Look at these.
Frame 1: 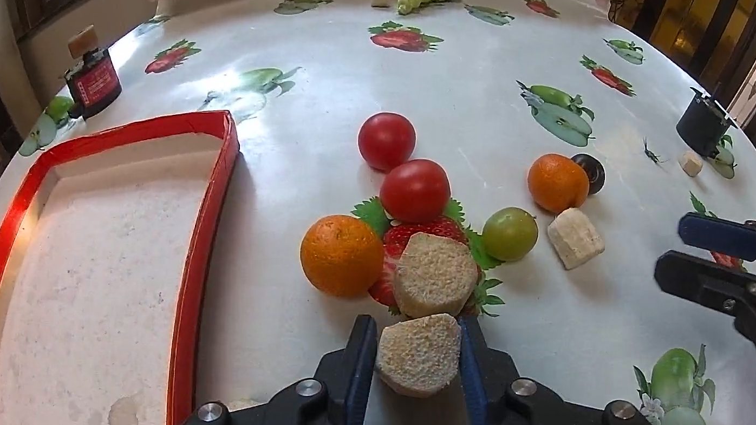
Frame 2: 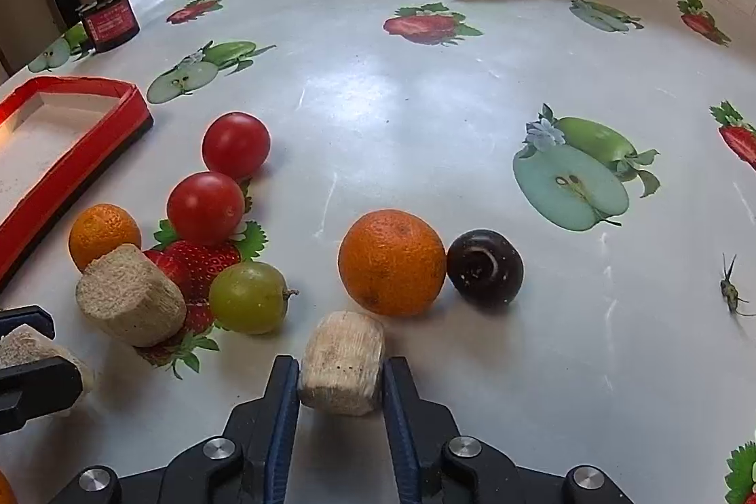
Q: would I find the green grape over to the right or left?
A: left
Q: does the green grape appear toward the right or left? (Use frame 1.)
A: right
